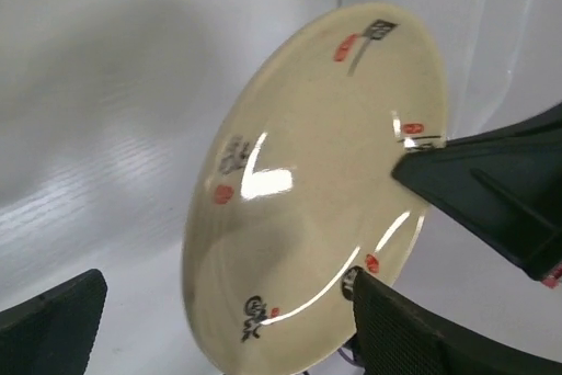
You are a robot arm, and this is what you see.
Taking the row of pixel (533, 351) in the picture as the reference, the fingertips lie above it.
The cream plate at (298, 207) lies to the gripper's right.
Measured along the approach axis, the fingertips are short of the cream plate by 4.1 cm.
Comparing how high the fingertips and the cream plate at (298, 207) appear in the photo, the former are lower.
